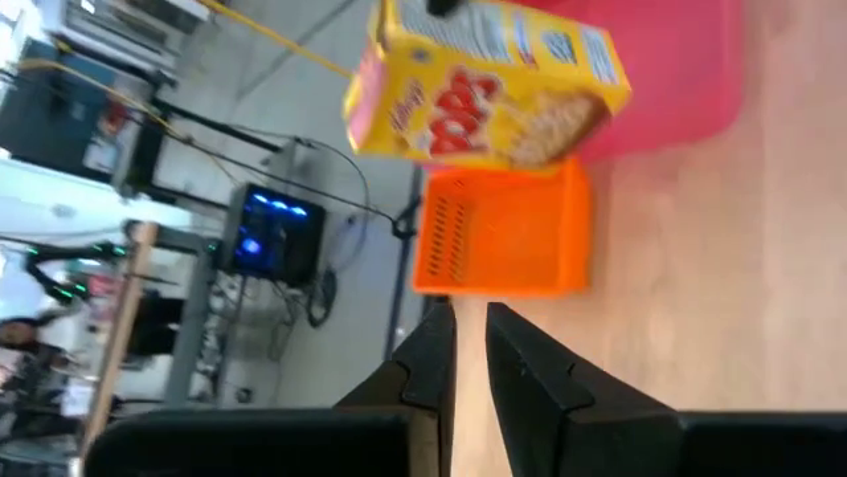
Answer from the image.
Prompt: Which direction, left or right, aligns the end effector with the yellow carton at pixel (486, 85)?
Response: Right

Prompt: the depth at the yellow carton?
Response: 192 mm

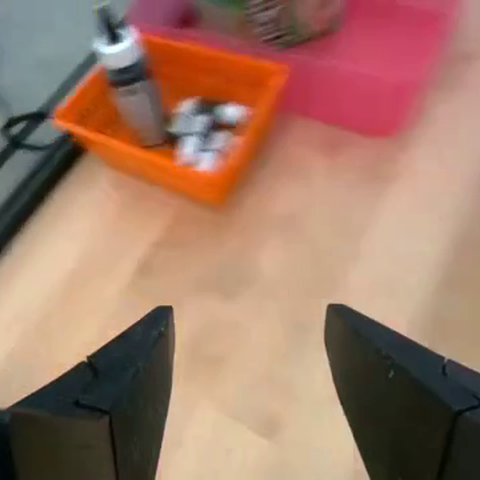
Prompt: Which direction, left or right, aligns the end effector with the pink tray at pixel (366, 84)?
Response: Right

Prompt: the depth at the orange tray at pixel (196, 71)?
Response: 360 mm

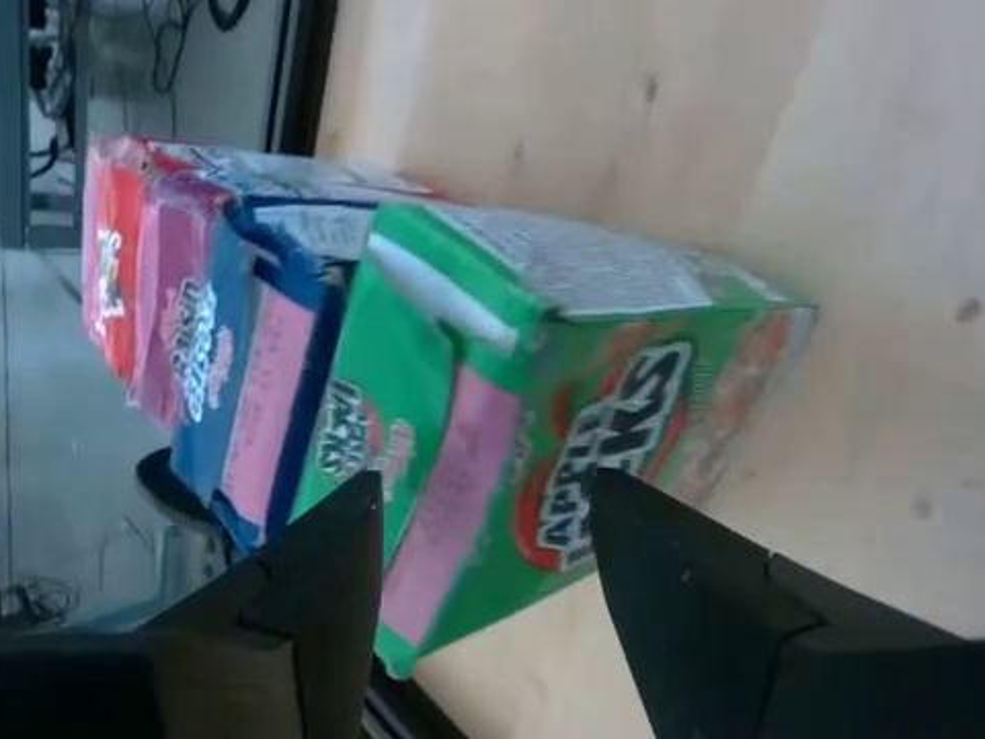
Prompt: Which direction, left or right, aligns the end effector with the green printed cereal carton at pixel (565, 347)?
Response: Right

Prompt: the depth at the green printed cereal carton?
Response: 97 mm

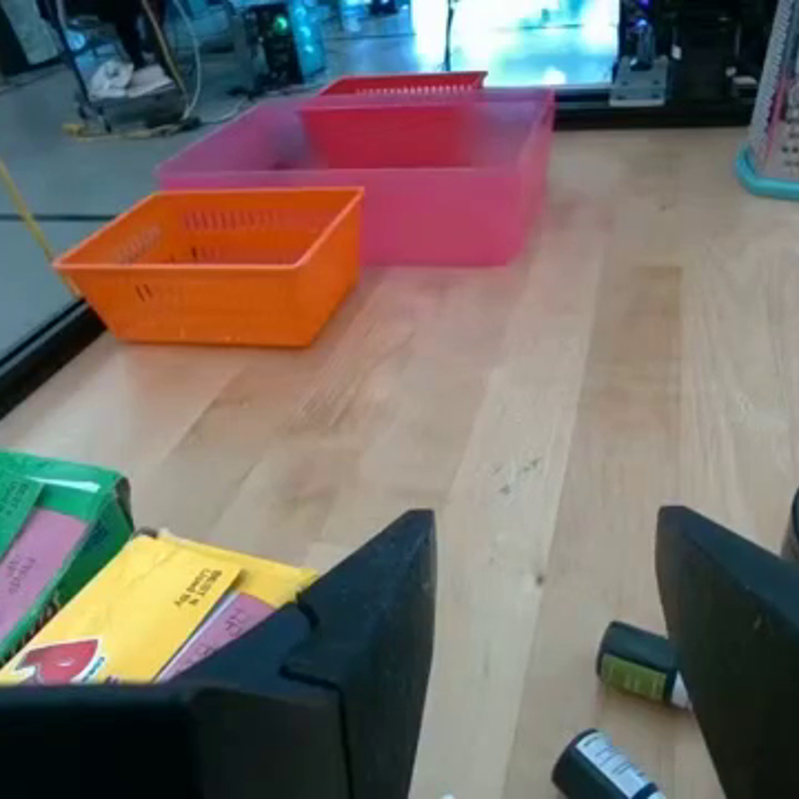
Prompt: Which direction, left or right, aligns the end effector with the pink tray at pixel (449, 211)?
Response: Left

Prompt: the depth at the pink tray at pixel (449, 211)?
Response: 447 mm

